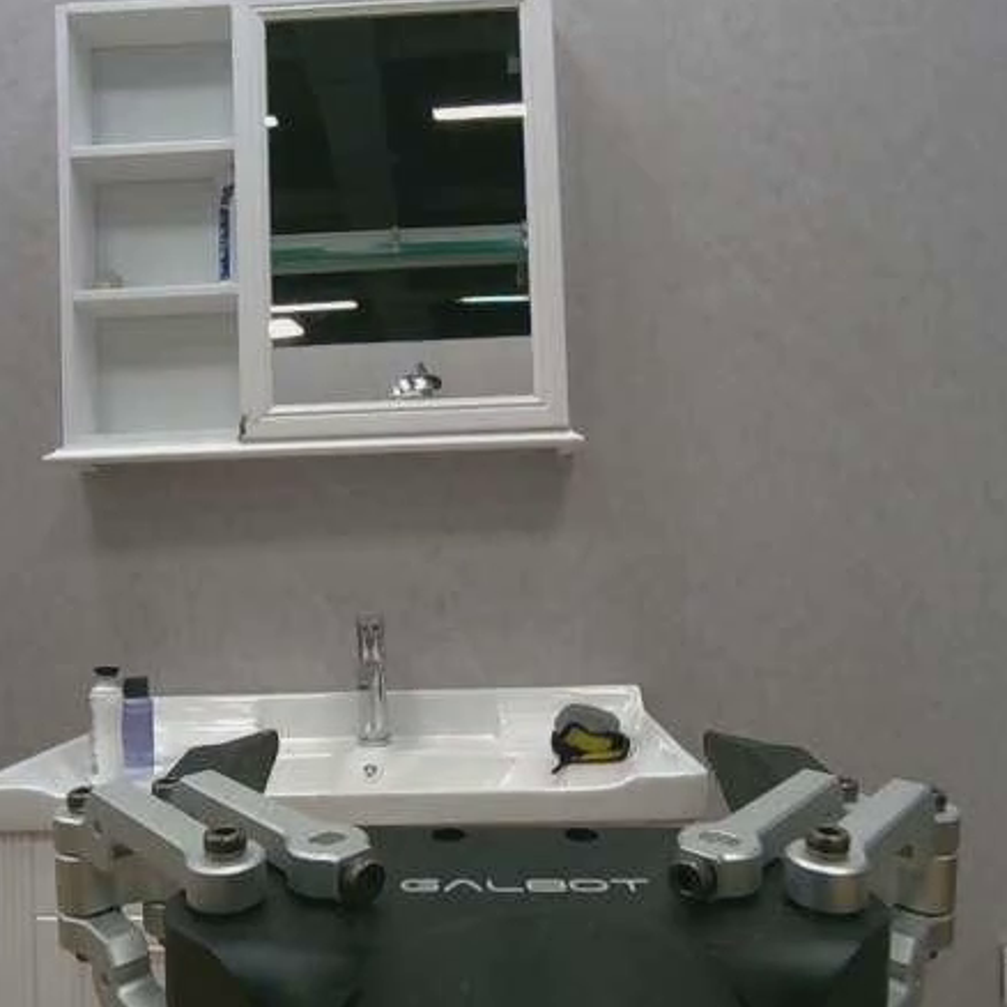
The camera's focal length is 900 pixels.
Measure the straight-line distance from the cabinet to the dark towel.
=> 1.02 metres.
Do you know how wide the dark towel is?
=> 0.09 metres.
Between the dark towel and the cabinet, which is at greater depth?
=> The cabinet.
